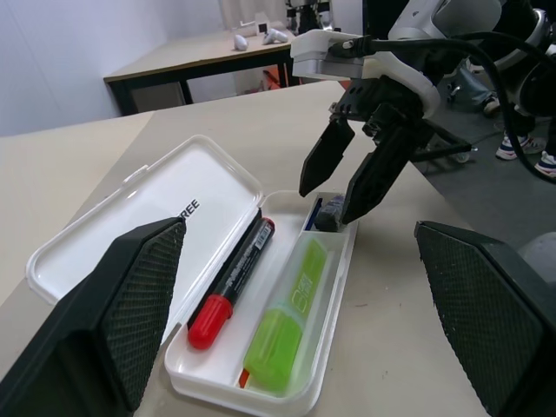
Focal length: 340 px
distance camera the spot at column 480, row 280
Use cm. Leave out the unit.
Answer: 7.1
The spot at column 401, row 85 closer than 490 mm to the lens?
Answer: Yes.
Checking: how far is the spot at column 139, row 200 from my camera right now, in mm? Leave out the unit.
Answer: 263
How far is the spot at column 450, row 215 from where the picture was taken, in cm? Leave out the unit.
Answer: 30.4
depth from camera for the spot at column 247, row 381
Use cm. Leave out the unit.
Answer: 19.8
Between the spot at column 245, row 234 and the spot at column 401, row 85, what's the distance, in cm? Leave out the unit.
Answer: 16.8
